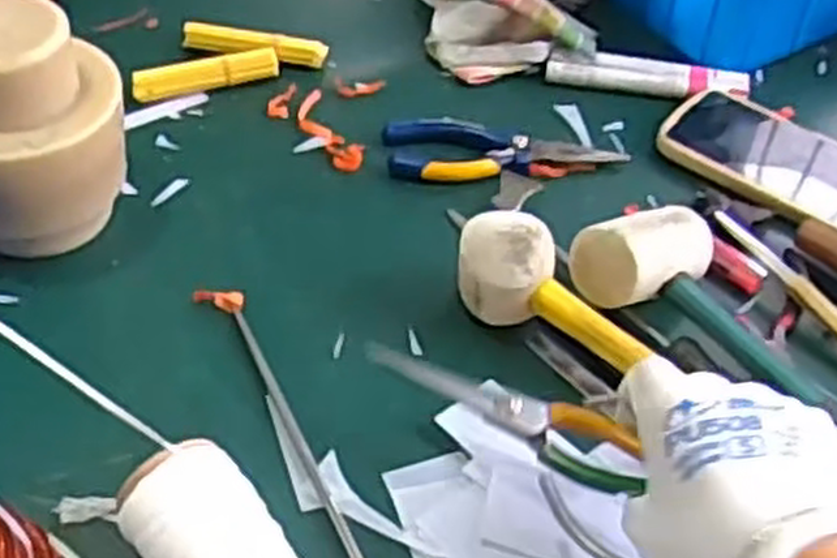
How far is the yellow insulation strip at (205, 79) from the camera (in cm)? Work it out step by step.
Edges: (131, 89), (279, 60)
Physical size across the view ≈ 10.3 cm
Apparent size = √((279 - 131)² + (89 - 60)²) = 151 px
Focal length ≈ 1050 px
Distance from the camera = focal length × physical size / apparent size = 1050 × 10.3 / 151 = 71.6 cm
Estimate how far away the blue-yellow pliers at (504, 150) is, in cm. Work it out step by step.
Edges: (388, 156), (629, 158)
Physical size across the view ≈ 15.6 cm
Apparent size = √((629 - 388)² + (158 - 156)²) = 241 px
Distance from the camera = focal length × physical size / apparent size = 1050 × 15.6 / 241 = 68.0 cm
